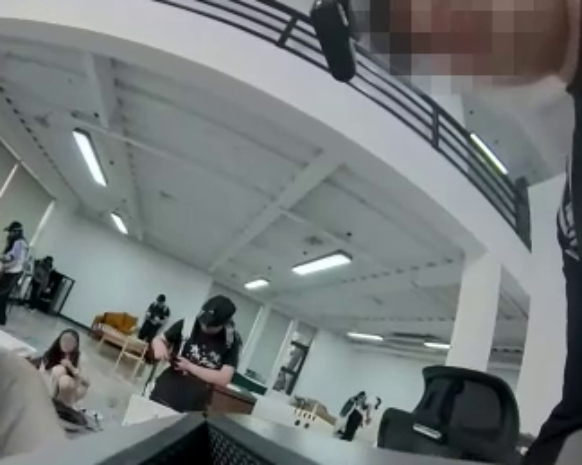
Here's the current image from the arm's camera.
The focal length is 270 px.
Q: The point at (133, 410) and the point at (223, 284): which of them is farther from the lens?
A: The more distant is the point at (223, 284).
Q: The point at (230, 241) and the point at (424, 88): which of them is farther from the lens?
A: The more distant is the point at (230, 241).
Q: The point at (79, 250) and the point at (13, 105): which of them is farther from the lens?
A: The more distant is the point at (79, 250).
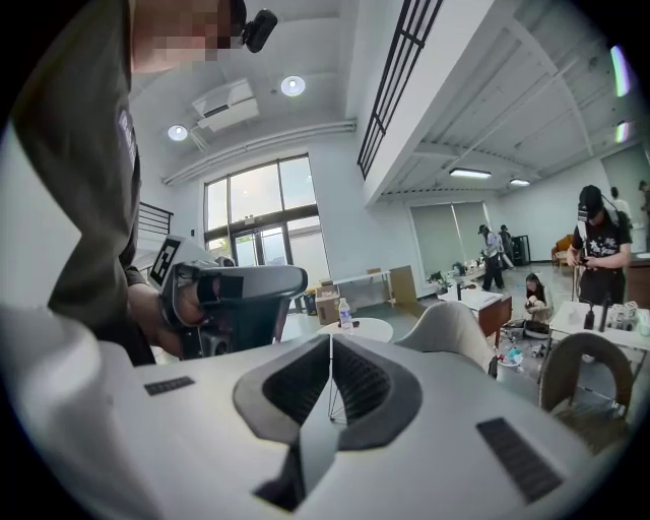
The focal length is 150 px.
Q: The chair at (451, 330) and the point at (242, 239): which of them is farther from the lens?
A: The more distant is the point at (242, 239).
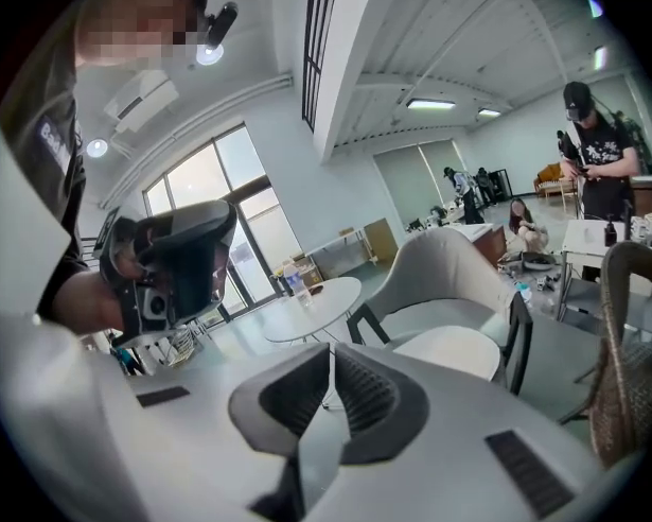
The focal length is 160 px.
Q: The point at (374, 364) and the point at (288, 210): which of them is farther from the lens?
A: The more distant is the point at (288, 210).
